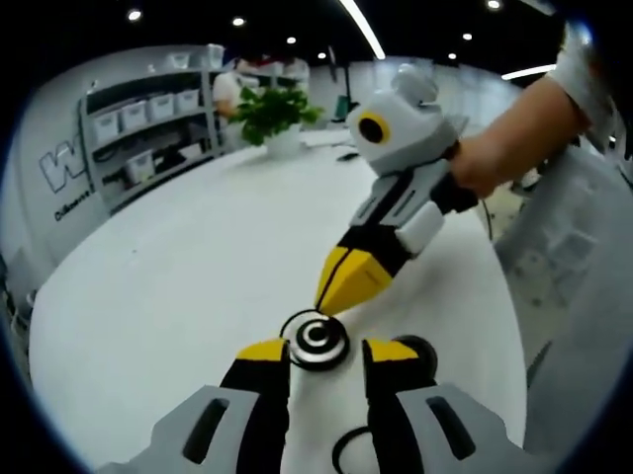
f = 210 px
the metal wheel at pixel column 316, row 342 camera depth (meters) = 0.13
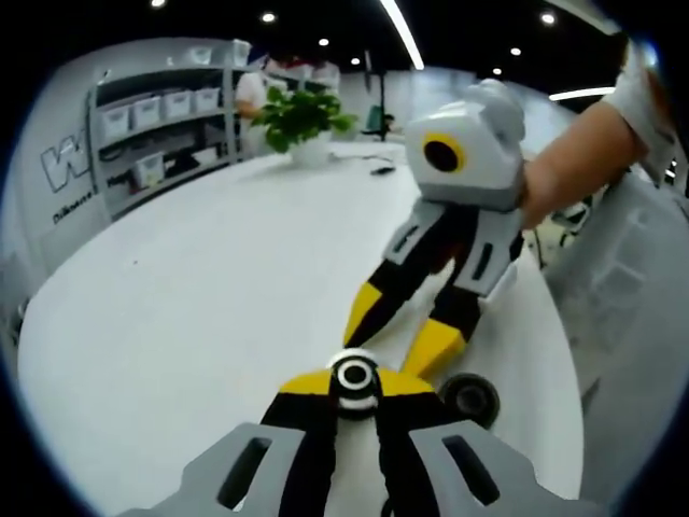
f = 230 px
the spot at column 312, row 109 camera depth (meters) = 0.59
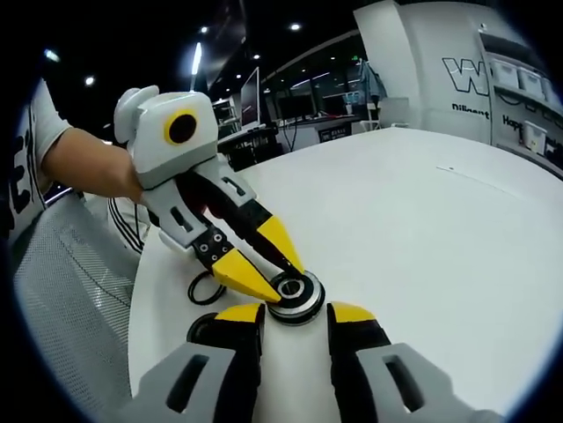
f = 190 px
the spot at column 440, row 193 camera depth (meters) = 0.21
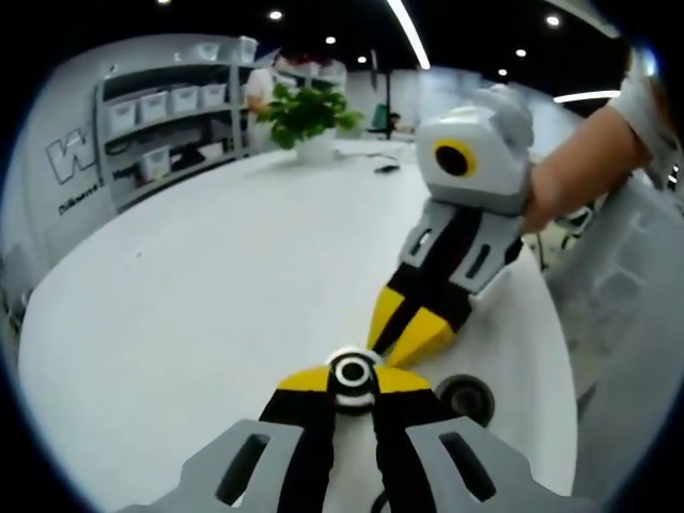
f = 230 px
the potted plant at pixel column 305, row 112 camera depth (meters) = 0.60
